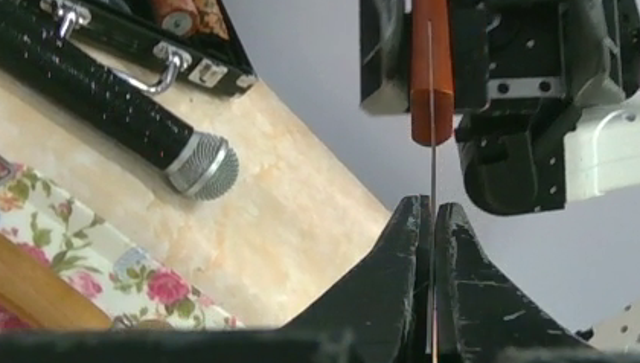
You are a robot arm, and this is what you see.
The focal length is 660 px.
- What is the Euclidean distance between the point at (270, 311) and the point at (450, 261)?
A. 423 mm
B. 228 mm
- A
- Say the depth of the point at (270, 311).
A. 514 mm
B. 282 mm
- A
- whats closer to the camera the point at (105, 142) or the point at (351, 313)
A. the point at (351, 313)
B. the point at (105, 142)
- A
